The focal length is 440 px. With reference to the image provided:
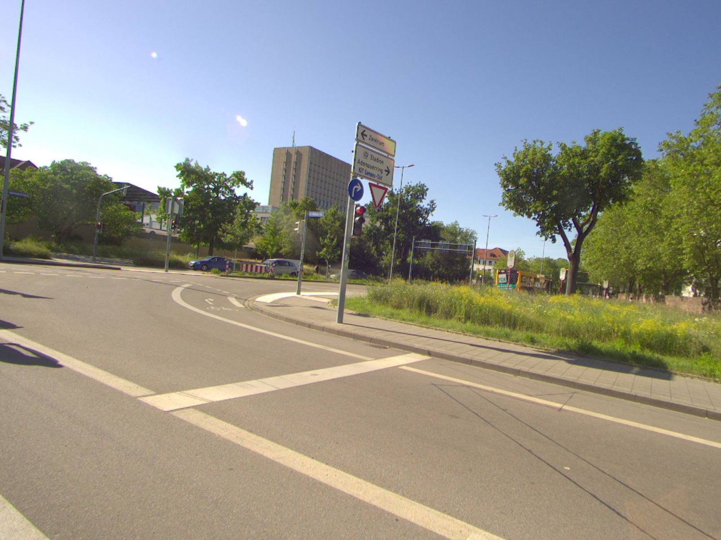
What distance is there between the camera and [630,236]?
4347cm

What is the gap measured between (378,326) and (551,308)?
7.56m

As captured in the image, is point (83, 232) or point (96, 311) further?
point (83, 232)

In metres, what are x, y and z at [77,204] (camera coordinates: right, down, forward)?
(-23.62, -5.21, 39.16)

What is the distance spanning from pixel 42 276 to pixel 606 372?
56.9 ft

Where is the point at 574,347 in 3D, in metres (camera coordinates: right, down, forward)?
(5.37, 1.88, 10.78)

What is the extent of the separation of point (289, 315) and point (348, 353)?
15.2 ft

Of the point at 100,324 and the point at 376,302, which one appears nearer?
the point at 100,324

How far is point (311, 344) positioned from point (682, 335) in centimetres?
943

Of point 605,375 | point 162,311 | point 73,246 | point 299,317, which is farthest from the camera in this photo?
point 73,246

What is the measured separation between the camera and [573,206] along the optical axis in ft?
76.2

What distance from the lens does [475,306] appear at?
13968 millimetres

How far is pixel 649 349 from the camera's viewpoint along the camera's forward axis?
1085 cm

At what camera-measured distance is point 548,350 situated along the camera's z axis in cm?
1083

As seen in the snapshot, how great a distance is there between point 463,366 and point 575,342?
446 centimetres

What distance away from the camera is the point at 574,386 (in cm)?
783

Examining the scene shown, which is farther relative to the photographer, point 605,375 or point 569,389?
point 605,375

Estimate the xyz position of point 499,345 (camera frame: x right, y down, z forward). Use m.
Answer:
(3.56, 1.86, 11.11)

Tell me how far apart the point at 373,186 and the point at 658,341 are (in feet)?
28.0

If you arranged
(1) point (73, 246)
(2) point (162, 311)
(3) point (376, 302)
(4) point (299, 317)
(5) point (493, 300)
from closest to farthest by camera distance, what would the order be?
(2) point (162, 311)
(4) point (299, 317)
(5) point (493, 300)
(3) point (376, 302)
(1) point (73, 246)

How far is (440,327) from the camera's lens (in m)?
12.7

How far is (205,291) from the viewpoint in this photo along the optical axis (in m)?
17.7

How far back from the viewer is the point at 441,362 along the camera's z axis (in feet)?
29.1
